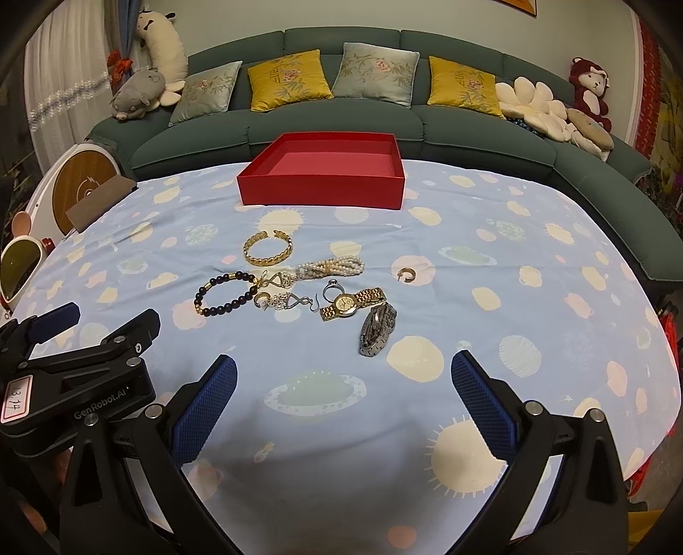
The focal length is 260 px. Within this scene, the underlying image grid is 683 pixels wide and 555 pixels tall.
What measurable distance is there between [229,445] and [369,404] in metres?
0.108

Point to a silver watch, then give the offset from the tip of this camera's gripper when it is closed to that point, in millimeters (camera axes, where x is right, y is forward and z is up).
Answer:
(377, 329), offset (28, 81, -6)

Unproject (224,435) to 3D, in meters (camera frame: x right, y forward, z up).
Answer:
(-0.086, 0.154, -0.116)

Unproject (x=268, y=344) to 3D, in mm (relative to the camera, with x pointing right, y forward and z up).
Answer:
(-63, 213, -57)

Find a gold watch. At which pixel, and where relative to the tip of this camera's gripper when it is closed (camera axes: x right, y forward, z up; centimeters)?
[352,303], offset (0.8, 10.7, 1.3)

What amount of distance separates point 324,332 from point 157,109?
5.557 ft

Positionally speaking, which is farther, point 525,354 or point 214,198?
point 214,198

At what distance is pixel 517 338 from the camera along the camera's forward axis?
0.205m

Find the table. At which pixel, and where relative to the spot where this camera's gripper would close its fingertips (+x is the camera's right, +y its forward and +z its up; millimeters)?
(533,265), offset (248, 146, 52)

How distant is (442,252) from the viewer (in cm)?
29.0

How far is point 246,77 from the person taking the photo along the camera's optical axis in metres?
1.120

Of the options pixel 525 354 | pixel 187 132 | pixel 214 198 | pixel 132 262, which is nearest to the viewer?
pixel 525 354

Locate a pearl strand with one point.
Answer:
(332, 267)

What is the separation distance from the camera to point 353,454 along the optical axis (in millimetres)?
148

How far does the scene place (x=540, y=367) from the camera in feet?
0.592

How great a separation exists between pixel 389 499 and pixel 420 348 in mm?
124

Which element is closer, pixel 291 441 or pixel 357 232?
pixel 291 441

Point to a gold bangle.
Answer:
(267,249)

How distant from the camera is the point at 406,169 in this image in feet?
1.505

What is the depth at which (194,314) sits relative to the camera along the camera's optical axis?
0.766ft

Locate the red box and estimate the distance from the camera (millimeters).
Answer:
(319, 188), 345 millimeters

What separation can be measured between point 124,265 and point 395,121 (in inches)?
39.14

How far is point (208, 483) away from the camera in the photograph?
4.89 inches
